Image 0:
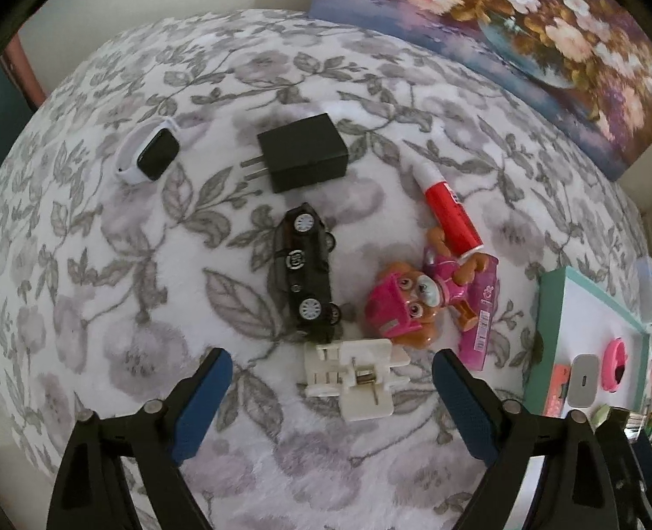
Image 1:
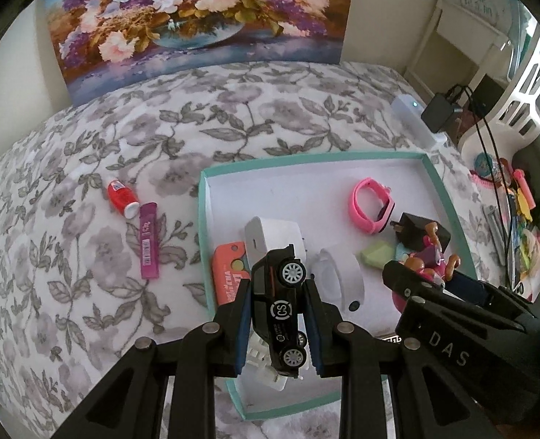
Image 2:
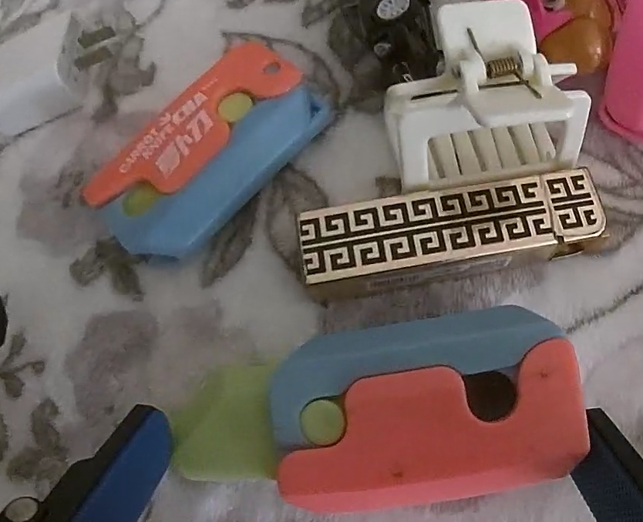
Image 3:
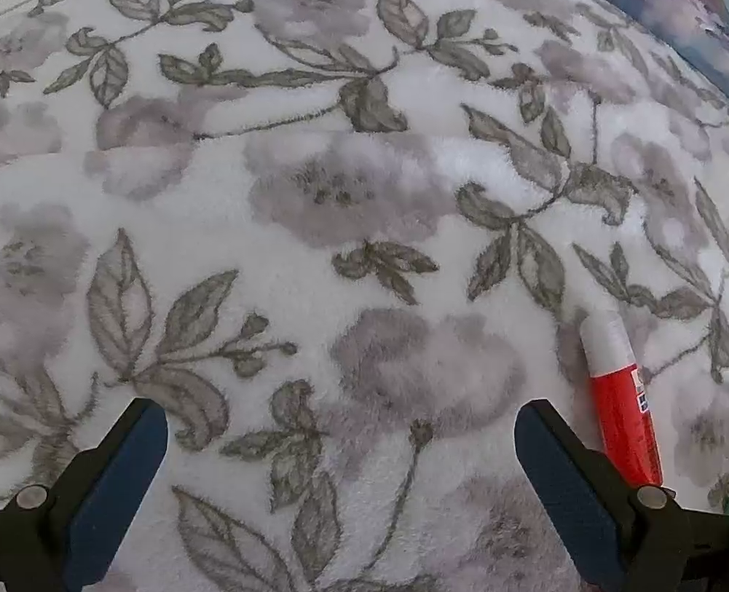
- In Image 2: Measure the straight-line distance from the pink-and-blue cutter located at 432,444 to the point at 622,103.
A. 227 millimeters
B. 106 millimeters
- B
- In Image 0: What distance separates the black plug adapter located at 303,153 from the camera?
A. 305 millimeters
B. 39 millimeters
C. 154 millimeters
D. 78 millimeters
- C
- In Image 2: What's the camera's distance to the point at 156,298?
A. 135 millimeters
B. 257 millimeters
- A
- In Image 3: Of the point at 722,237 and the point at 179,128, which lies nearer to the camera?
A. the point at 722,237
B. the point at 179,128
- B
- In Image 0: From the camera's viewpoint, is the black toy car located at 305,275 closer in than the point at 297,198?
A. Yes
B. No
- A
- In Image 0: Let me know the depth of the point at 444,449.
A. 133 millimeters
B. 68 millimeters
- A
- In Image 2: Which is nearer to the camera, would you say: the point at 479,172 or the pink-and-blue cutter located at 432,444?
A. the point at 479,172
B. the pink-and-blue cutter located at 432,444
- B
